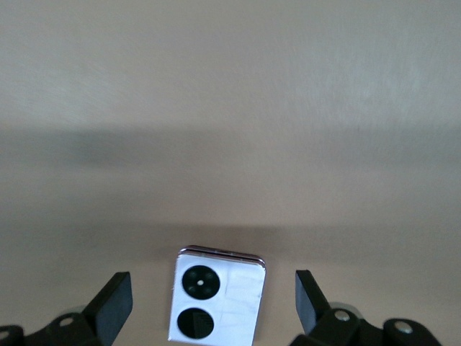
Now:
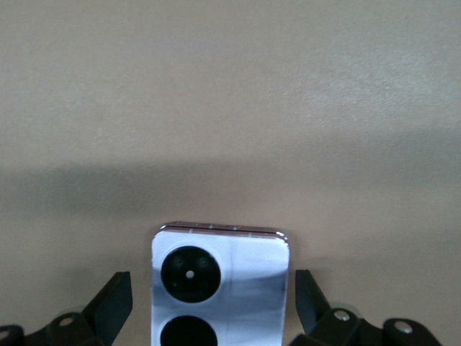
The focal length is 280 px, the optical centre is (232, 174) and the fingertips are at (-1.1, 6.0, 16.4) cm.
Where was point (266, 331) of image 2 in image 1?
[245, 321]
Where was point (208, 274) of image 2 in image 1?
[212, 283]
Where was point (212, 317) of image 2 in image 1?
[212, 309]
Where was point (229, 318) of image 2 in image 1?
[223, 311]
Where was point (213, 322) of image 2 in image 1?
[212, 313]
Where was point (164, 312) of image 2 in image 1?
[181, 304]
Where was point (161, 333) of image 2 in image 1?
[178, 317]
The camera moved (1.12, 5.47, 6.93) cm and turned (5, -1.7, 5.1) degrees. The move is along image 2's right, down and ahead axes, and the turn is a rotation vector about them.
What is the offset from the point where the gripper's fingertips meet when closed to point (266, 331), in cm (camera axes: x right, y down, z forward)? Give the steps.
Match in image 1: (245, 321)
Lens distortion: small
Corrected for the turn = (245, 321) rotated by (-5, 1.7, -5.1) degrees = (269, 352)
Disparity in y = 352 - 331 = 21 px
Pixels from centre = 352 - 174 = 178 px
Depth = (focal length * move down - pixels from centre * move ahead) / disparity = (280 * 5.47 - 178 * 6.93) / 21 = (1531.6 - 1233.54) / 21 = 298.06 / 21 = 14.2 cm
Right of the camera ~ 1.8 cm
Down from the camera ~ 8.1 cm
Offset = (right, down, depth) - fingertips = (1.8, 8.1, 14.2) - (-1.1, 6.0, 16.4) = (2.9, 2.1, -2.2) cm
Between the fingers? no
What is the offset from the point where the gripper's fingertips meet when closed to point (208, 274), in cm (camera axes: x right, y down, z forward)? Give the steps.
Match in image 1: (212, 283)
Lens distortion: small
Corrected for the turn = (212, 283) rotated by (-5, 1.7, -5.1) degrees = (231, 313)
Disparity in y = 313 - 274 = 39 px
Pixels from centre = 313 - 174 = 139 px
Depth = (focal length * move down - pixels from centre * move ahead) / disparity = (280 * 5.47 - 139 * 6.93) / 39 = (1531.6 - 963.27) / 39 = 568.33 / 39 = 14.6 cm
Right of the camera = (x - centre x) * depth / focal length = (208 - 232) * 14.6 / 280 = -1.3 cm
Down from the camera = (y - centre y) * depth / focal length = (274 - 174) * 14.6 / 280 = 5.2 cm
Offset = (right, down, depth) - fingertips = (-1.3, 5.2, 14.6) - (-1.1, 6.0, 16.4) = (-0.2, -0.8, -1.8) cm
Between the fingers? yes
